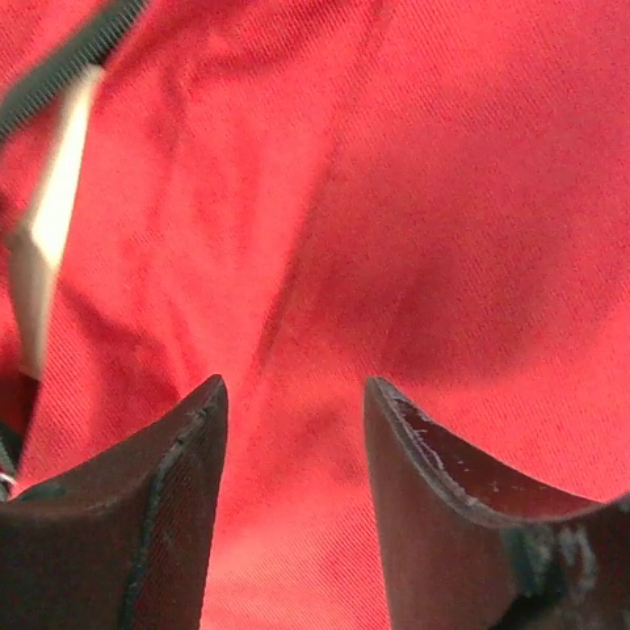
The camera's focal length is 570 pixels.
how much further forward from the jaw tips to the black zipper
~7.2 cm

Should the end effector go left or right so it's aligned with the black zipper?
Left

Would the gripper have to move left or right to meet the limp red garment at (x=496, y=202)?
Right

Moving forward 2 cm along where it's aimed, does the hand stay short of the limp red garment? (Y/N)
Y

